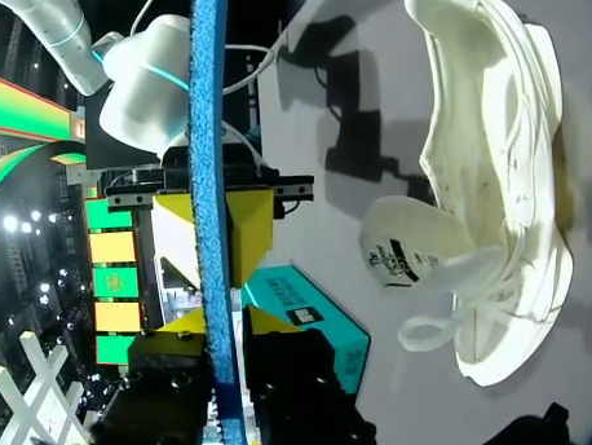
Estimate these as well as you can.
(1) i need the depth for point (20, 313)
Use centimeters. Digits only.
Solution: 311.9
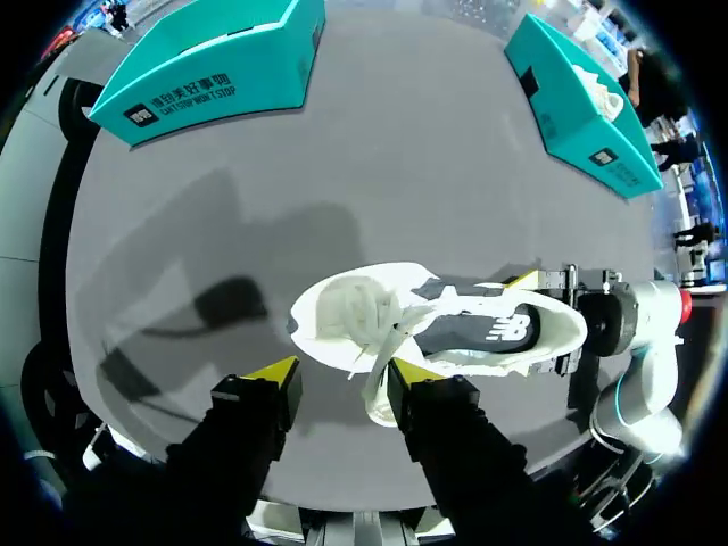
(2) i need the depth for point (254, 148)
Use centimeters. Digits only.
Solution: 26.9
